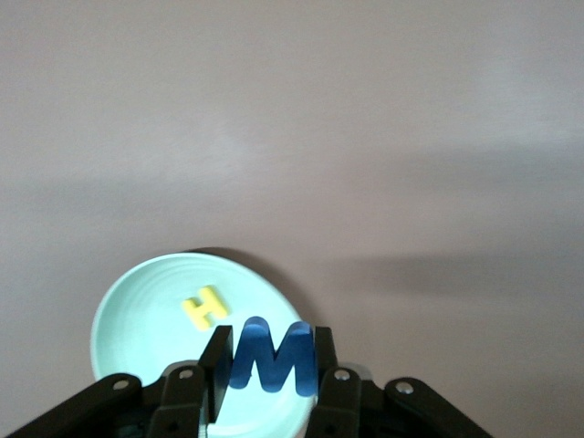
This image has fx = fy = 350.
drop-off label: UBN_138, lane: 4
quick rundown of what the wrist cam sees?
A black two-finger gripper is at the bottom of the frame with a blue letter M between its fingers. Behind it is a round mint-colored plate with a yellow letter on it. The rest is a plain greyish surface with soft shadows.
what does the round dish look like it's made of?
It looks like plastic.
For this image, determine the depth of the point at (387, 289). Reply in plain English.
Seen from the camera, the point at (387, 289) lies at a depth of 29.1 cm.
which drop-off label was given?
UBN_138
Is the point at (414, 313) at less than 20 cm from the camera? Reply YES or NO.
NO
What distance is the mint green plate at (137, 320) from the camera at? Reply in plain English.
The mint green plate at (137, 320) is at a depth of 32.1 cm.
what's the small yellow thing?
A letter H
